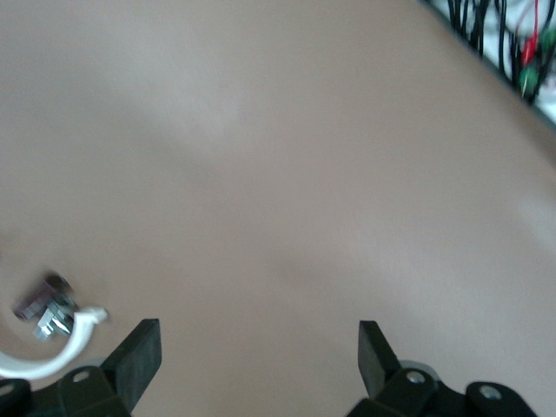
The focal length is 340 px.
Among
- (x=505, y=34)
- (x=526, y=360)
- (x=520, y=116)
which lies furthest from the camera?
(x=526, y=360)

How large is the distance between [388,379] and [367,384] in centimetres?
2.4

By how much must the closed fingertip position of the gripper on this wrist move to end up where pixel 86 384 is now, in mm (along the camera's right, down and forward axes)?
(-48, -11, -64)

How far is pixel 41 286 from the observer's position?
1.399 ft

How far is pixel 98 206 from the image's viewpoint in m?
0.437

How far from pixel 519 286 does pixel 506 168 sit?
16.2 cm

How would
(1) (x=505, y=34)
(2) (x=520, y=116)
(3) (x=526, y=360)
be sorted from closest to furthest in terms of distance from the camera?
1. (1) (x=505, y=34)
2. (2) (x=520, y=116)
3. (3) (x=526, y=360)

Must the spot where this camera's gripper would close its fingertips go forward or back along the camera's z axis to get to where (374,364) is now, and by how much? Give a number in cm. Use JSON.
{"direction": "back", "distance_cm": 4.0}

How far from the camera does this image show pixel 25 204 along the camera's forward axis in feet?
1.427

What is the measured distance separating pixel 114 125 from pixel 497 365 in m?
0.609

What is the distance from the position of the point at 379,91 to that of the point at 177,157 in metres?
0.272

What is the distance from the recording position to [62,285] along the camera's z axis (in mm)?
437

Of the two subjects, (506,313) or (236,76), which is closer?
(236,76)

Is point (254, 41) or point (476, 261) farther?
point (476, 261)

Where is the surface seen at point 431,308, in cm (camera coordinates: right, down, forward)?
(20.5, 13.1, 45.5)

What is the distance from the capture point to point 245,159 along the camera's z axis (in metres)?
0.435

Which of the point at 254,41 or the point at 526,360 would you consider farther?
the point at 526,360

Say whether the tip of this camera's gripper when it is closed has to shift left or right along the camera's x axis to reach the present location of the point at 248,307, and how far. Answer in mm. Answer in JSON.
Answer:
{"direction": "left", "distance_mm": 34}

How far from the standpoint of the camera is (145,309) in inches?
17.69

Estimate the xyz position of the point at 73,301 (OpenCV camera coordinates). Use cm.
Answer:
(-27.7, 12.0, 44.6)

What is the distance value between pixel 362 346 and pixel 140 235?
370 mm

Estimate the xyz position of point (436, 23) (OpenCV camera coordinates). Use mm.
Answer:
(198, -240, 424)

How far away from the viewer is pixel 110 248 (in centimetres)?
44.1

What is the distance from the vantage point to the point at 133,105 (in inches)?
16.79

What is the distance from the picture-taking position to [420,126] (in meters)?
0.435

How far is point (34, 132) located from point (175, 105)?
184mm

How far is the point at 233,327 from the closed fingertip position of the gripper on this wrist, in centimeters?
30.9
